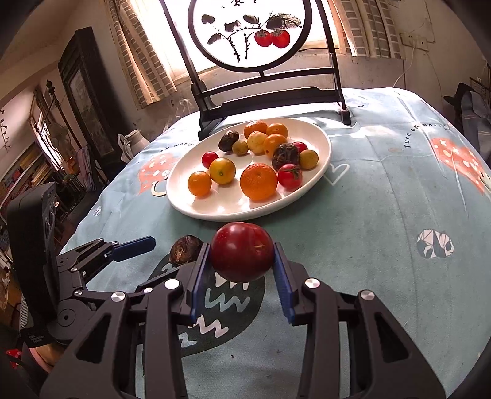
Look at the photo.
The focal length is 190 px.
### Pushing the white jug from its left side in the image, would it travel toward the edge or the middle of the photo?
1. the edge 2. the middle
2. the middle

### Dragging both straight at the camera, does the white jug reach it before the dark purple-brown fruit @ <285, 154>?
1. no 2. yes
1. no

### Pulling a blind down over this picture from the top, which disappears first: the red tomato @ <241, 251> or the white jug?
1. the white jug 2. the red tomato
1. the white jug

### Starting at the camera, which would the arm touch after the longer straight move, the white jug or the red tomato @ <241, 251>?
1. the red tomato 2. the white jug
2. the white jug

### To switch this shot from landscape to portrait, suppose you rotate it a quarter turn to the right, clockwise. Would the shrivelled brown fruit @ <184, 251> then sit above or below the dark purple-brown fruit @ <285, 154>?
1. below 2. above
2. above

### Discarding the one that sits higher in the picture, which of the white jug or the red tomato @ <241, 251> is kept?
1. the red tomato 2. the white jug
1. the red tomato

